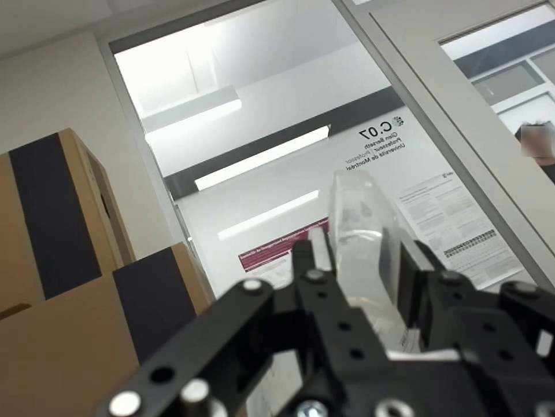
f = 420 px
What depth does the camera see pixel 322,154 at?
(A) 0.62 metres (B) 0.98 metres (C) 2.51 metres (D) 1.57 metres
C
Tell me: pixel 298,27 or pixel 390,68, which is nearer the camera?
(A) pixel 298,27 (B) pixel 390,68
B
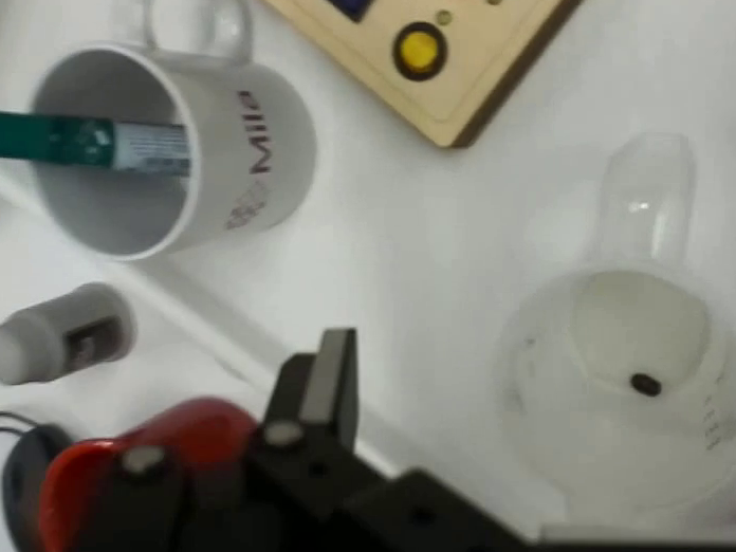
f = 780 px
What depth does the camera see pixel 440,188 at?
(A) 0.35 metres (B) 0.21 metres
A
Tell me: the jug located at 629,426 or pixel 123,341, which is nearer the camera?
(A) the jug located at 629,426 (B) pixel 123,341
A
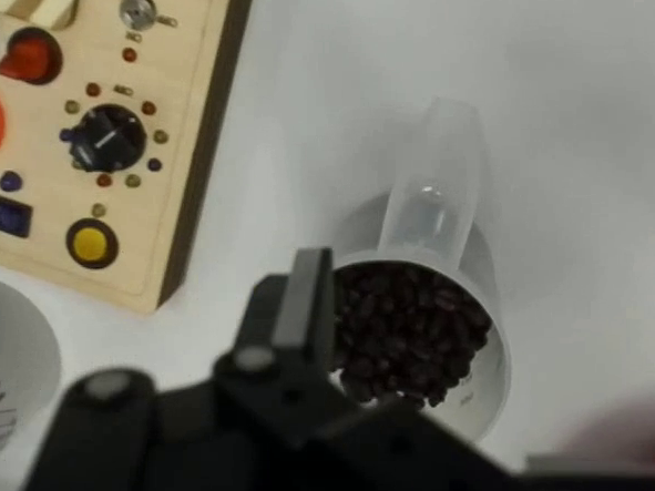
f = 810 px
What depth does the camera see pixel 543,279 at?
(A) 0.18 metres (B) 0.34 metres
B
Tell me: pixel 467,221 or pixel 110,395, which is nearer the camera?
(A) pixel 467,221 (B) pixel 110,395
B
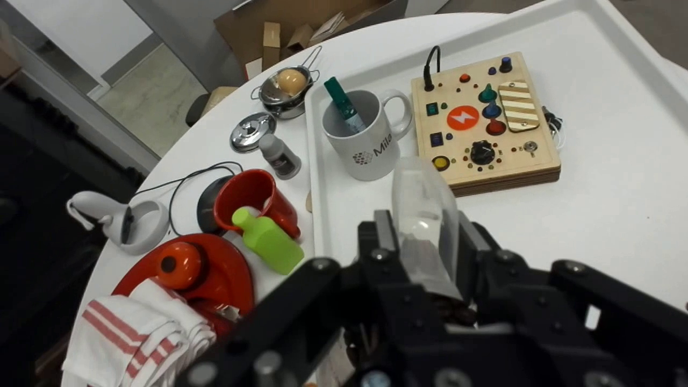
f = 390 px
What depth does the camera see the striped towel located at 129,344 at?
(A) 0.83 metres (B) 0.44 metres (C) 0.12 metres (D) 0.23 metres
B
